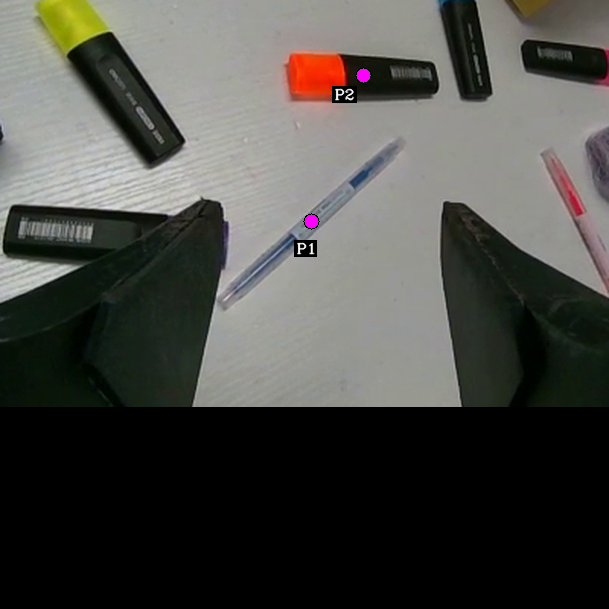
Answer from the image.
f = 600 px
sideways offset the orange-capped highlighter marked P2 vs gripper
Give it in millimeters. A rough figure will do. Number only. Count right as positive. +12
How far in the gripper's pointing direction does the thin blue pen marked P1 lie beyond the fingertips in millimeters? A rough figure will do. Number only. 106
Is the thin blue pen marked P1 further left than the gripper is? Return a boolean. true
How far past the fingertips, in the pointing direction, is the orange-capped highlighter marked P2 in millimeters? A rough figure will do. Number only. 194
